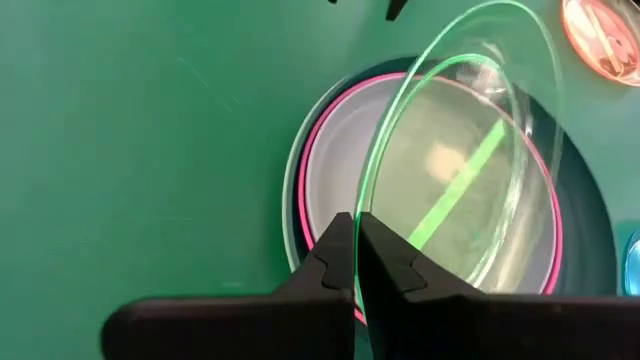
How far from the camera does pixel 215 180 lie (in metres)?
0.212

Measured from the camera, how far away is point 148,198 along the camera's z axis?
19.7 centimetres

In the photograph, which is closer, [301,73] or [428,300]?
[428,300]

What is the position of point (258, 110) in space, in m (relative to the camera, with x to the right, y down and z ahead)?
(-0.045, -0.052, 0.237)

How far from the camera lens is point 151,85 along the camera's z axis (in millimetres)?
219

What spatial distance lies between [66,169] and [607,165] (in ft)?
1.586

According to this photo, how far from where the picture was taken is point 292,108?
24.6 cm

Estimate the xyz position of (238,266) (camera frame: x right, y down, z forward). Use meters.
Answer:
(-0.050, 0.053, 0.201)

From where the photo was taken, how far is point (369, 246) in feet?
0.270

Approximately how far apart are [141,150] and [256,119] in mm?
78

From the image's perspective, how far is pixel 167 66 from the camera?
227 millimetres

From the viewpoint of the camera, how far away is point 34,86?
7.76 inches

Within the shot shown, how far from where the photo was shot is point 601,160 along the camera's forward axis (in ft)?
1.131

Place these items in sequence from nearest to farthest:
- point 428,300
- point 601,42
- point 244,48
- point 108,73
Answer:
point 428,300 → point 108,73 → point 244,48 → point 601,42

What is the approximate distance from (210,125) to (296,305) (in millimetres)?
207

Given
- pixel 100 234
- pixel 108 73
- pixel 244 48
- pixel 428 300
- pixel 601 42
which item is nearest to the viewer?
pixel 428 300

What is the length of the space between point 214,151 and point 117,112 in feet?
0.213

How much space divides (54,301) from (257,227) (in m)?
0.112

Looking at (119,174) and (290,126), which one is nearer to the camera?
(119,174)

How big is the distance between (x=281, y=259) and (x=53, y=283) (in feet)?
0.403

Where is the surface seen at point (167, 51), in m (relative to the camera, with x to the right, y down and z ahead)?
(-0.109, -0.093, 0.230)

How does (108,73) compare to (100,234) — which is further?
(108,73)

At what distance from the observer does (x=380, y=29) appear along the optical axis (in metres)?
0.297
